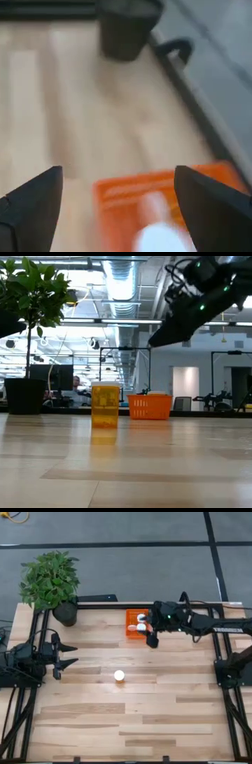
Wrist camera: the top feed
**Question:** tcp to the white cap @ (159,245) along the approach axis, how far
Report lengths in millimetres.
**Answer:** 61 mm

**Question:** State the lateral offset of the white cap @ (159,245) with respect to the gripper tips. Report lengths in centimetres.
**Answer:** 4.1 cm right

